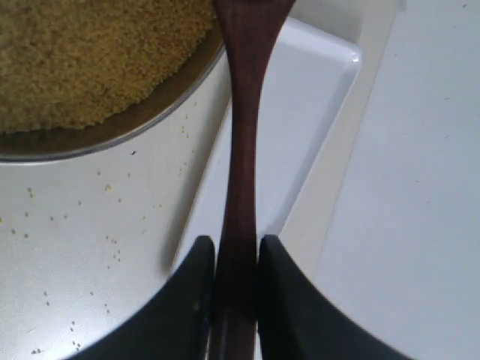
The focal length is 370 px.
Input: Need the left-right offset of the metal bowl located at (x=57, y=144) wrt the fingertips. Report lengths in inches. Format: JSON Positive means right.
Output: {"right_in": -2.3}
Input: How far off is the wooden spoon located at (x=250, y=22) from the hand's fingertips? Report lengths in inches. Format: JSON
Output: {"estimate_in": 2.9}
Input: What's the approach distance from the fingertips to the metal bowl located at (x=57, y=144)? Report lengths in inches. Format: JSON
Output: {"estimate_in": 0.6}
